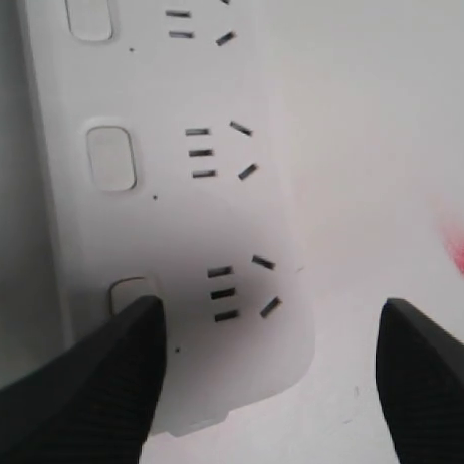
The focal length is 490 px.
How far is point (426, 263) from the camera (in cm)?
21.4
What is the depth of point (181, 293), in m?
0.135
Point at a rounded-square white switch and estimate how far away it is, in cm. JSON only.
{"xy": [109, 143], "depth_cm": 13.2}
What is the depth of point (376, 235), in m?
0.204
